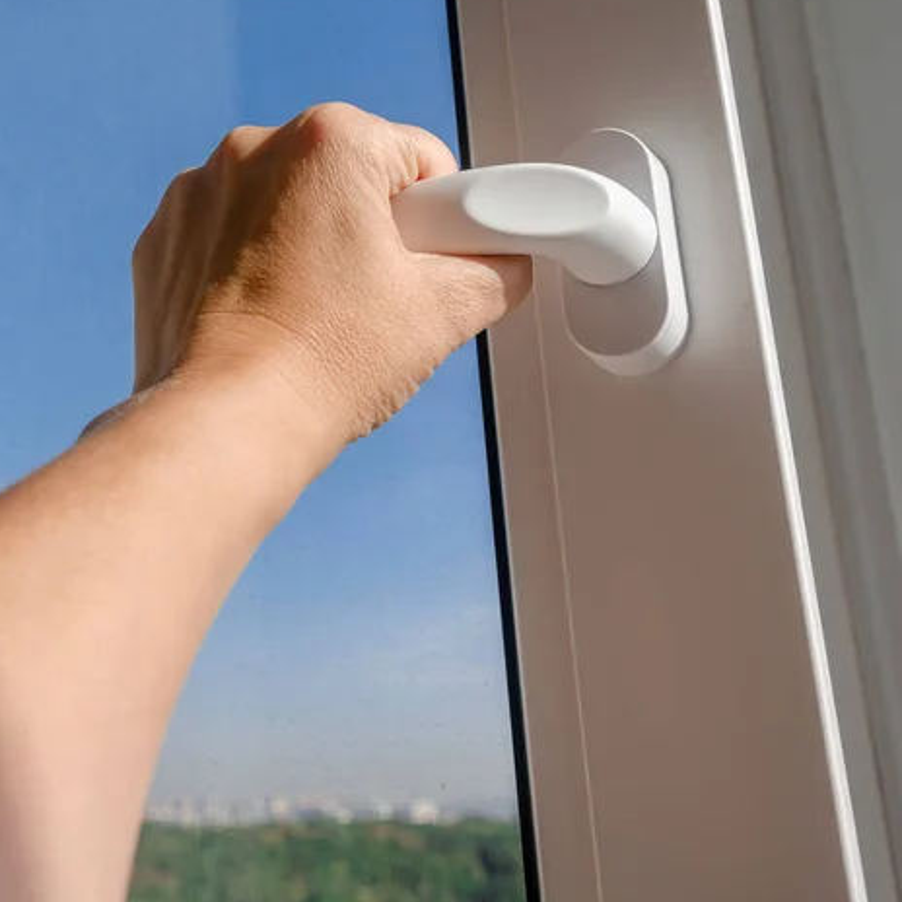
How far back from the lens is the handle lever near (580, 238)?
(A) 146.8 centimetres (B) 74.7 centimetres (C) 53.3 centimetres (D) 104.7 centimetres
(C)
